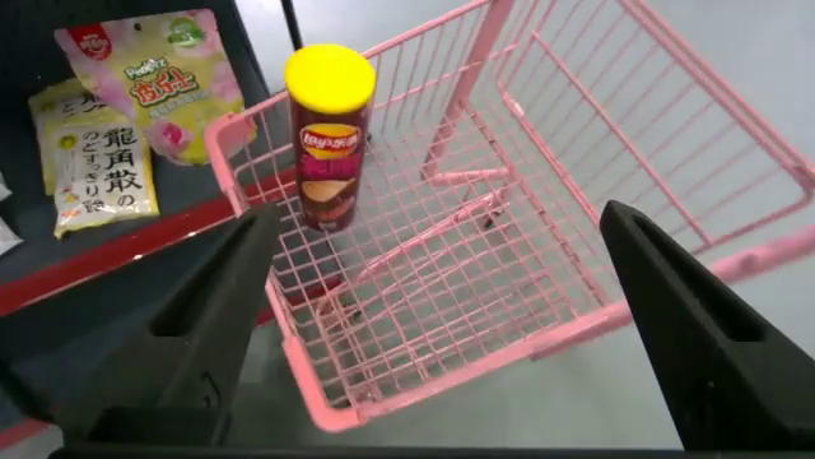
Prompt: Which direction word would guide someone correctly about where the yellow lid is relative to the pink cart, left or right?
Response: left

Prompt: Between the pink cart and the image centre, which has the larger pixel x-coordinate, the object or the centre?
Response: the object

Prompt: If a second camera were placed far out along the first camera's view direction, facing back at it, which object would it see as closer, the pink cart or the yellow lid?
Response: the pink cart

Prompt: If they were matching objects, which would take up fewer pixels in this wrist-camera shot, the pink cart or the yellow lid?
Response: the pink cart

